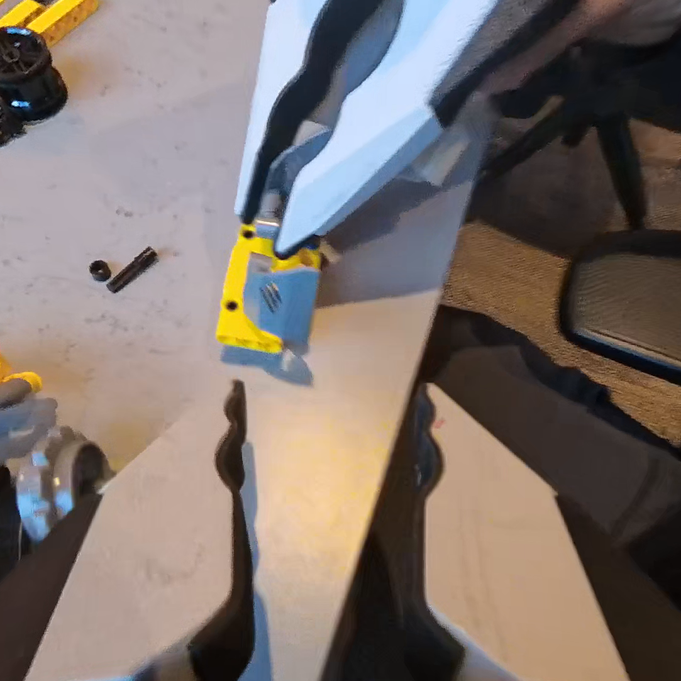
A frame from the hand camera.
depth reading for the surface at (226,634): 6.3 centimeters
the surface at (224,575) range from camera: 7.1 centimeters
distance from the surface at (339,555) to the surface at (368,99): 14.2 centimeters
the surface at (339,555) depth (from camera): 16.2 centimeters
